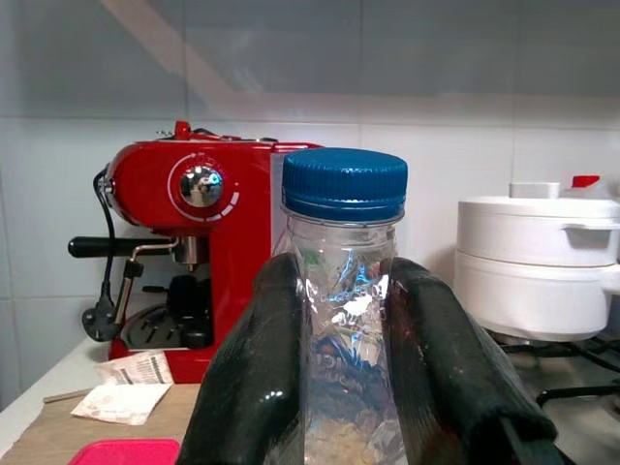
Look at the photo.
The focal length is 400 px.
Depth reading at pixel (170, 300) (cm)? 53.0 centimeters
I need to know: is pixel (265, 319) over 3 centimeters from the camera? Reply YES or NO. YES
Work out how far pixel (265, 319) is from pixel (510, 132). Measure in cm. 75.7 centimeters
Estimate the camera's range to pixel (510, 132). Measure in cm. 70.1 centimeters
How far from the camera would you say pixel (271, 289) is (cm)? 7.8 centimeters
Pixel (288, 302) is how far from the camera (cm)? 7.3 centimeters
